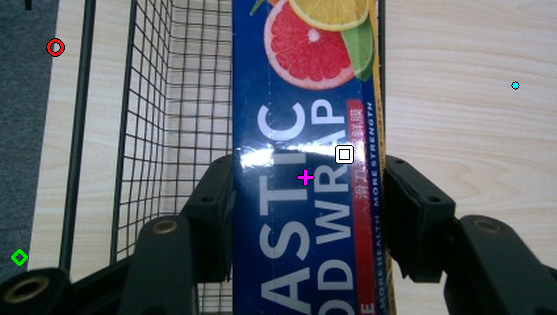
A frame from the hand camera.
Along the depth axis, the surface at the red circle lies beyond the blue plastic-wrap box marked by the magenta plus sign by 14.1 cm.
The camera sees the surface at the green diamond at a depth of 79.3 cm.
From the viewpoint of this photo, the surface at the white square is 7.9 cm away.
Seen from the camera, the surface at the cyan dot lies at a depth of 27.1 cm.
